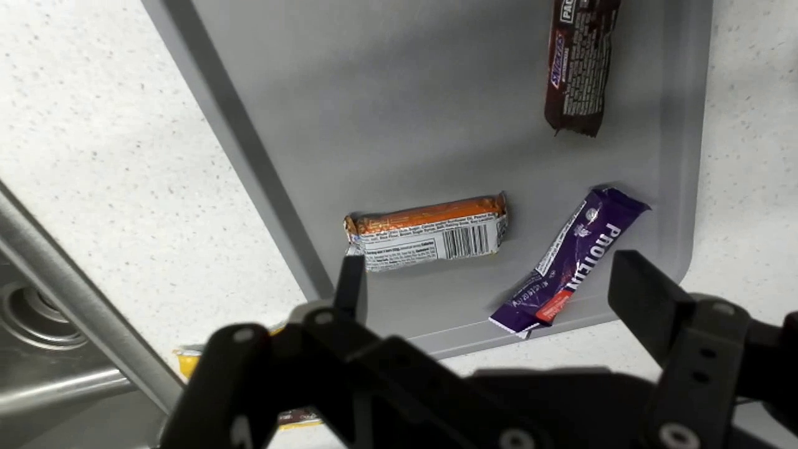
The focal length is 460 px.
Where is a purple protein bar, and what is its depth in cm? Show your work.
Location: (571, 262)
Opposite edges: (508, 330), (624, 194)
Size in pixels = sqrt((624 - 508)^2 + (330 - 194)^2) = 179 px
Real size: about 14.2 cm
Distance = focal length * real size / size in pixels = 460 * 14.2 / 179 = 36.5 cm
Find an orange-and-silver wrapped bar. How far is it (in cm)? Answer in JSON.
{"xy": [431, 233], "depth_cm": 32.5}
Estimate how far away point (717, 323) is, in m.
0.10
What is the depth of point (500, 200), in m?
0.33
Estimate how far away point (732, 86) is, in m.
0.30
